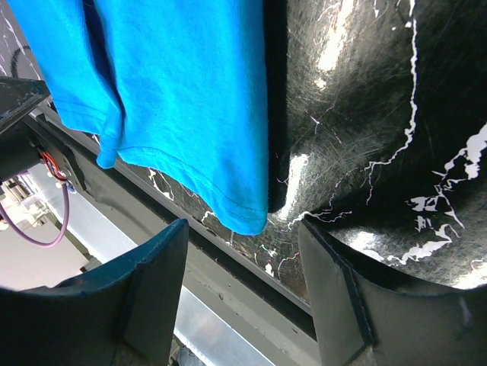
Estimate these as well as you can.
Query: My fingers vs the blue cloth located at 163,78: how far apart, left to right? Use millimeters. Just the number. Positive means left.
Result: 37
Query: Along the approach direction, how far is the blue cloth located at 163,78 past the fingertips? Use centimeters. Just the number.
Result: 4.8
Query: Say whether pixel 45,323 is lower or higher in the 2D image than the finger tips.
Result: lower
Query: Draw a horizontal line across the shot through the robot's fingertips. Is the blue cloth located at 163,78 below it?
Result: no
